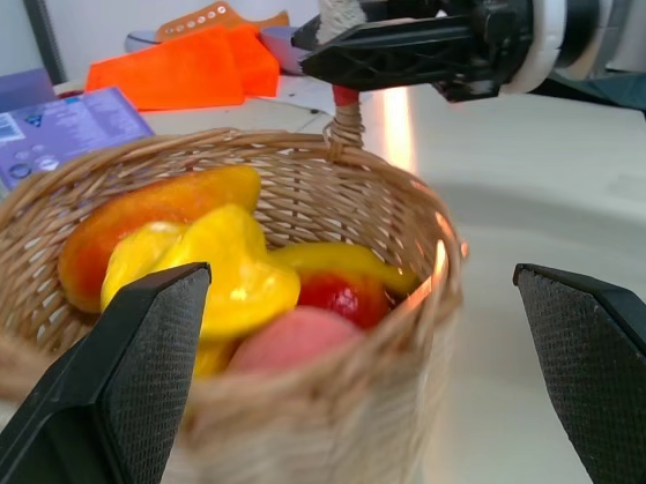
[request] By how much does the camera's distance to the point at [176, 56] exceed its distance to the point at [201, 163]?
[reply] around 39.4 centimetres
[request] how far away is the point at [425, 364] from the camera in this shot
[reply] around 13.6 centimetres
[request] The point at [418, 14] is how far from the camera?
[reply] around 25.0 centimetres
[request] For this image, determine the depth of the point at [223, 239].
[reply] around 19.6 centimetres
[request] Please determine how far apart the point at [1, 364] and the point at [425, 364] are.
[reply] around 12.1 centimetres
[request] Estimate the camera's range to the point at [1, 364].
[reply] around 12.5 centimetres
[request] depth from camera for the point at [459, 300]
[reply] around 14.7 centimetres
